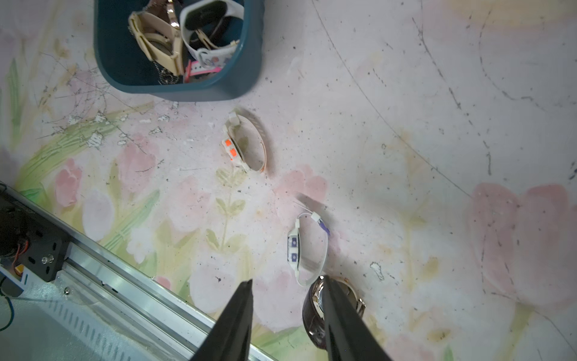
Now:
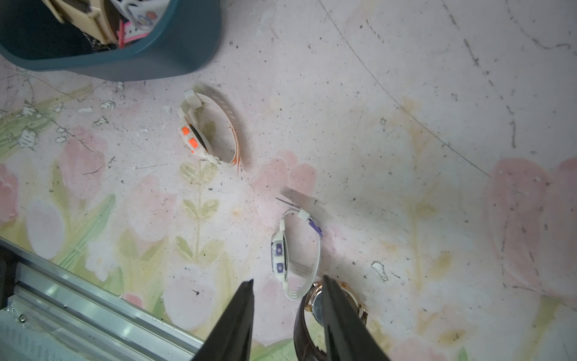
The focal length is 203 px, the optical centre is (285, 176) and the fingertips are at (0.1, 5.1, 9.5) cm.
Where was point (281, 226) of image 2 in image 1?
[296, 225]
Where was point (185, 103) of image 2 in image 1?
[228, 121]
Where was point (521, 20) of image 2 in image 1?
[493, 77]
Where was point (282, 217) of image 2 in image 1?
[297, 218]
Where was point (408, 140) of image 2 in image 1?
[404, 163]
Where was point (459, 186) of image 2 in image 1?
[445, 203]
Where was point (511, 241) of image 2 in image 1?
[489, 252]
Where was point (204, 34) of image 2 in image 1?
[249, 73]
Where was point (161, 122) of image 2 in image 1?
[205, 135]
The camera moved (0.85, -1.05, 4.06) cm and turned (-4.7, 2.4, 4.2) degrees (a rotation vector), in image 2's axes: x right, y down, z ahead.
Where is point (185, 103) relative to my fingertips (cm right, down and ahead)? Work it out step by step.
Match in image 1: (228, 121)
Lens distortion: small
Corrected for the turn = (228, 121) rotated by (4.7, -2.4, -4.2) degrees = (212, 107)
Shift in x = 212 − 185 = 27 px
Pixels from centre = 212 − 285 = -73 px
Depth = (focal length × move right − pixels from centre × move ahead) / shift = (203 × 0.85 − (-73) × 4.06) / 27 = (172.55 − (-296.38)) / 27 = 468.93 / 27 = 17.4 cm
Right of the camera ≈ -8.6 cm
Down from the camera ≈ -5.9 cm
Offset = (right, down, depth) − fingertips = (-8.6, -5.9, 17.4) − (0.1, 5.1, 9.5) = (-8.7, -11.0, 7.9) cm
Between the fingers? no
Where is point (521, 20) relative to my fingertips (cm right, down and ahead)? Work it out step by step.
Match in image 1: (493, 77)
Lens distortion: small
Corrected for the turn = (493, 77) rotated by (4.7, -2.4, -4.2) degrees = (477, 45)
Shift in x = 477 − 521 = -44 px
Pixels from centre = 477 − 285 = 192 px
Depth = (focal length × move right − pixels from centre × move ahead) / shift = (203 × 0.85 − 192 × 4.06) / (-44) = (172.55 − 779.52) / (-44) = -606.97 / (-44) = 13.8 cm
Right of the camera ≈ 16.2 cm
Down from the camera ≈ -10.0 cm
Offset = (right, down, depth) − fingertips = (16.2, -10.0, 13.8) − (0.1, 5.1, 9.5) = (16.1, -15.1, 4.3) cm
Between the fingers? no
